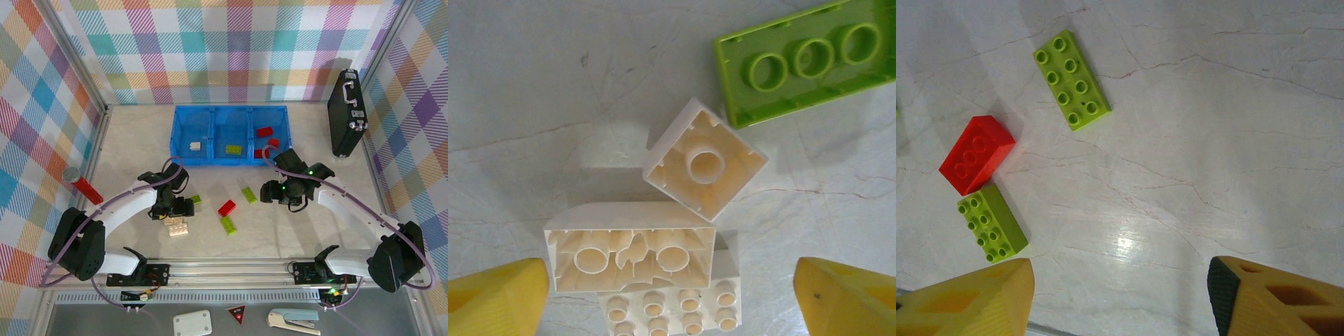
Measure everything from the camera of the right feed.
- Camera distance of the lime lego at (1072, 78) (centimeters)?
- 19.2 centimeters.
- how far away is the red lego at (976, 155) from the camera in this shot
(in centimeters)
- 21.6 centimeters.
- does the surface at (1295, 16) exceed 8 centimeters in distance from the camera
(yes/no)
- Yes.
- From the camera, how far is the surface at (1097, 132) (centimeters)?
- 20.6 centimeters.
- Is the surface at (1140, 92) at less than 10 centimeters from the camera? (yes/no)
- No.
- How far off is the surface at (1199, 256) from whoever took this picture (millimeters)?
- 206 millimeters.
